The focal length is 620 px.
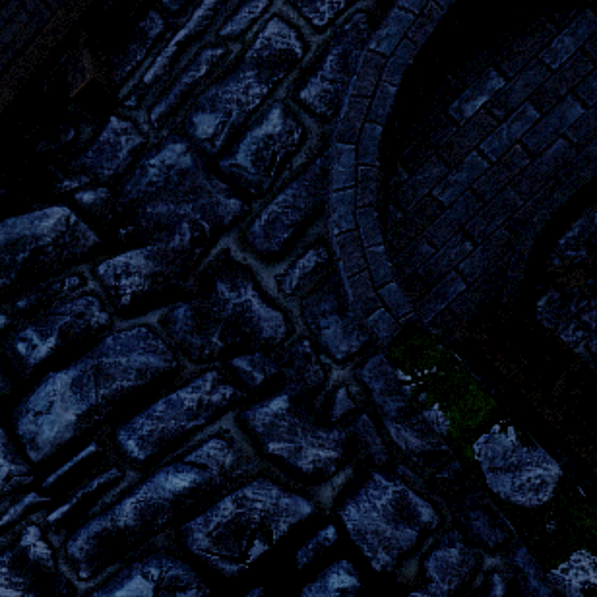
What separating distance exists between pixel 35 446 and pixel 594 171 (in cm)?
419

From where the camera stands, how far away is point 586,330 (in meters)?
11.3

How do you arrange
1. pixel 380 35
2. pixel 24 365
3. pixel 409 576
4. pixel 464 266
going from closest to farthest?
pixel 409 576 → pixel 24 365 → pixel 380 35 → pixel 464 266

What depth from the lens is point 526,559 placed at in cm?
365

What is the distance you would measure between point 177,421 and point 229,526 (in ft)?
2.26

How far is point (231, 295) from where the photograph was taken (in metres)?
4.24

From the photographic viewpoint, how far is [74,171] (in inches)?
177

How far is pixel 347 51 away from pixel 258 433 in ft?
8.07

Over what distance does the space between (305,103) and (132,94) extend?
1.21 metres

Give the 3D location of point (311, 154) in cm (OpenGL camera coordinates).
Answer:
(7, 90, -419)

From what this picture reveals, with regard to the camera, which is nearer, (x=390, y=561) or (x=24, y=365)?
(x=390, y=561)

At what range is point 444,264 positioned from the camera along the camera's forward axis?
4960 millimetres

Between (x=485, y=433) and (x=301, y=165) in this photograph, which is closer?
(x=485, y=433)

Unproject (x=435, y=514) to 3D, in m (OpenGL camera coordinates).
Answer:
(0.86, -1.37, -3.76)

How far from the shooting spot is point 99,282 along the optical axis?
406 cm

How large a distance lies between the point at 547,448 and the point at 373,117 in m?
2.78

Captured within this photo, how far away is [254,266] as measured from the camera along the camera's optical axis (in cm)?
422

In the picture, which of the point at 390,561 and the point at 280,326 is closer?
the point at 390,561

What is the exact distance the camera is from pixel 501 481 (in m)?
3.63

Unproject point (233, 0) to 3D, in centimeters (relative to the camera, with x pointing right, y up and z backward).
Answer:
(-43, 188, -435)

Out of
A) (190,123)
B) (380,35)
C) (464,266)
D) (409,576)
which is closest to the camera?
(409,576)

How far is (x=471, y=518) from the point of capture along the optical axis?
3790mm

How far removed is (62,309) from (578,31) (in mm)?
4131
